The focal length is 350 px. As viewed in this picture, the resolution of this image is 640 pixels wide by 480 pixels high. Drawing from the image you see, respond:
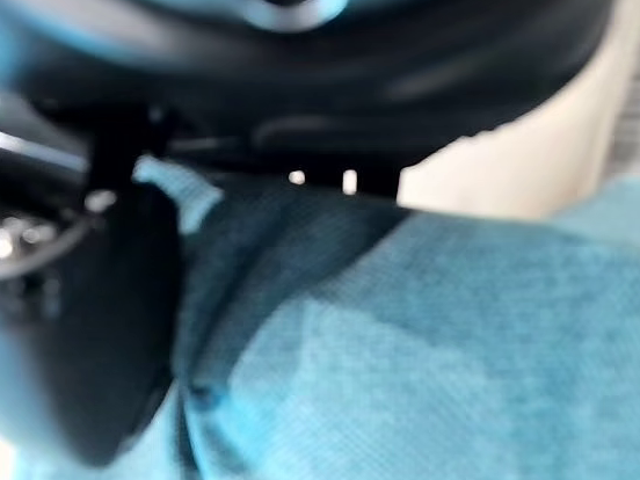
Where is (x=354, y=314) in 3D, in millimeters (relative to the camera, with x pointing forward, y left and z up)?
(86, -8, -18)

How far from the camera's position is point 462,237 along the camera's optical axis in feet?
0.283

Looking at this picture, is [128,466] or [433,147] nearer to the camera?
[433,147]

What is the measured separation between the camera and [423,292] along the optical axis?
0.086 meters

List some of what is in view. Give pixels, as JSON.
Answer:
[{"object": "cloth", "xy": [445, 356]}]

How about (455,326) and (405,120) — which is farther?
(455,326)

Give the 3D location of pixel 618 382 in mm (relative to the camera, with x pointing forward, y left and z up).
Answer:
(77, -65, -31)

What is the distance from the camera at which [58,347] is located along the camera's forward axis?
6.2 centimetres

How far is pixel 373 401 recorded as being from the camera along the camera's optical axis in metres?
0.086

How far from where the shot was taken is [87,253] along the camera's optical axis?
0.060 m

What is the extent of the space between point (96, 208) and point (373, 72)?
0.051 meters

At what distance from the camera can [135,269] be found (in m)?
0.070

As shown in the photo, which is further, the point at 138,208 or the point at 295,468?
the point at 295,468

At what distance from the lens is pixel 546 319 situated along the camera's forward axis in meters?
0.082

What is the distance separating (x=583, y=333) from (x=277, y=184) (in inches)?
3.19

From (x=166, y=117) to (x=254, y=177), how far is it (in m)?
0.035

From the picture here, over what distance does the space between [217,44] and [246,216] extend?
5.0cm

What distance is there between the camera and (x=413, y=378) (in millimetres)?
85
